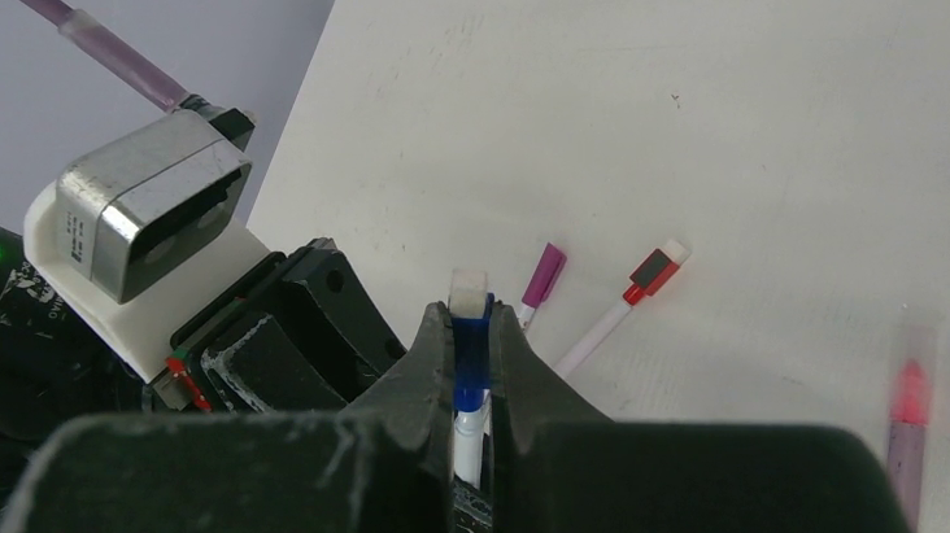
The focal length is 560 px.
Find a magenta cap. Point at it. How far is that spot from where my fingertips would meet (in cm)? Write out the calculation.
Where the fingertips would meet: at (477, 318), depth: about 14.9 cm
Magenta cap: at (550, 265), depth: about 36.2 cm
Ahead = object depth - fingertip depth = 36.2 - 14.9 = 21.3 cm
Right of the fingertips: about 4.6 cm
Down from the fingertips: about -0.9 cm
Straight-line distance = sqrt(ahead^2 + right^2 + down^2) = sqrt(21.3^2 + 4.6^2 + (-0.9)^2) = 21.8 cm
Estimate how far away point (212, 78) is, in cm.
68.9
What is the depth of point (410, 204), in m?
0.486
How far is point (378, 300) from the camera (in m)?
0.477
